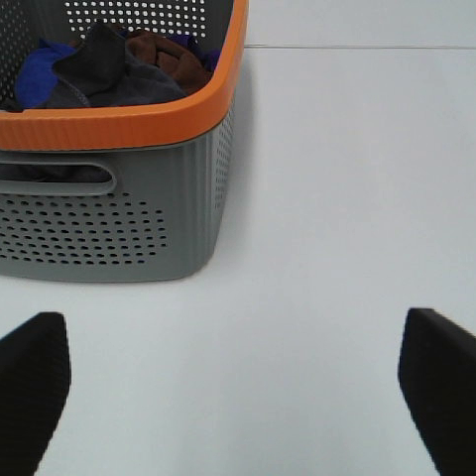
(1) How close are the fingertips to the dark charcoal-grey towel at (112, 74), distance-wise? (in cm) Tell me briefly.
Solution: Close to 40.5 centimetres.
